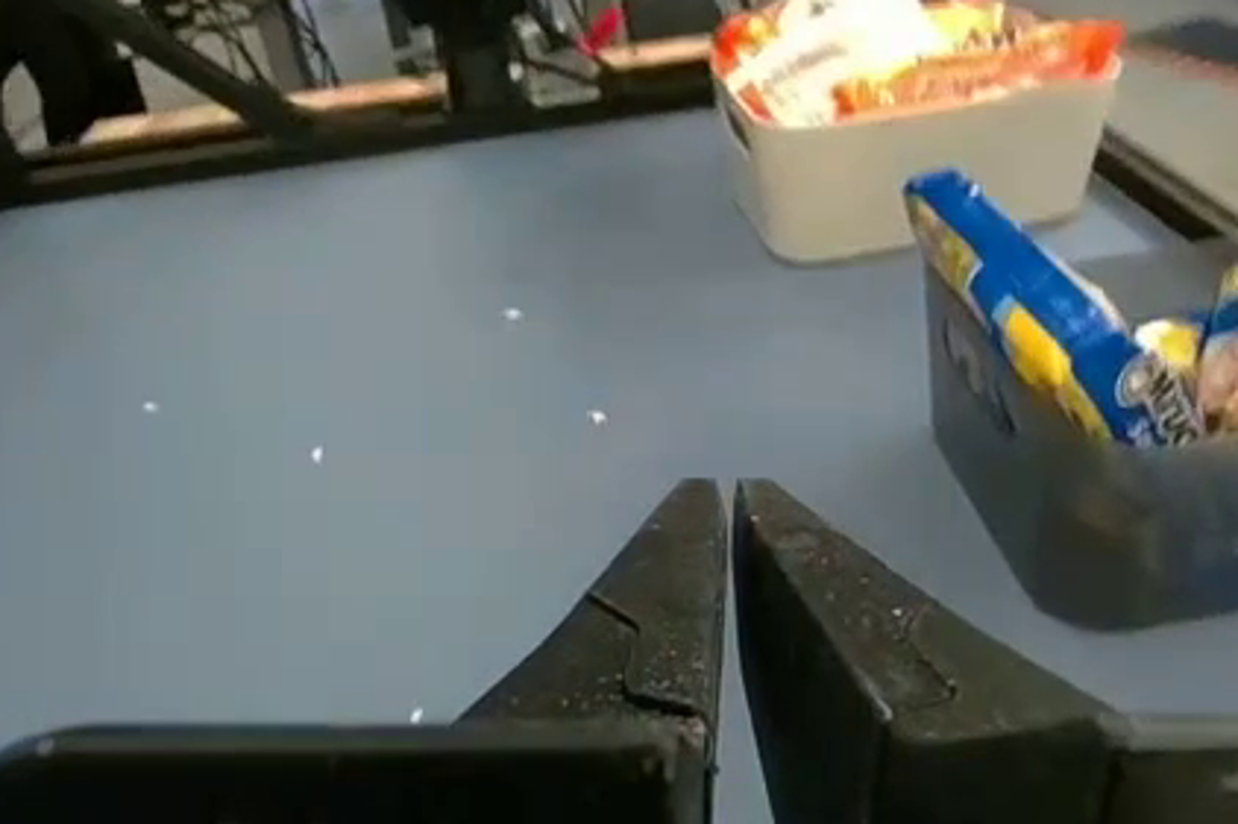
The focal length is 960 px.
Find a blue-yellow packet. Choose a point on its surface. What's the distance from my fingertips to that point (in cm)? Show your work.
Where the fingertips would meet: pixel (748, 534), depth ≈ 10.9 cm
Blue-yellow packet: pixel (1072, 347), depth ≈ 25.6 cm
Ahead = object depth - fingertip depth = 25.6 - 10.9 = 14.7 cm
Right of the fingertips ≈ 10.1 cm
Down from the fingertips ≈ -2.5 cm
Distance = √(ahead² + right² + down²) = √(14.7² + 10.1² + (-2.5)²) = 18.0 cm
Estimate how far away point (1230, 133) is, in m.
2.426
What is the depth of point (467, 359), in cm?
48.0
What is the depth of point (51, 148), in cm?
73.7
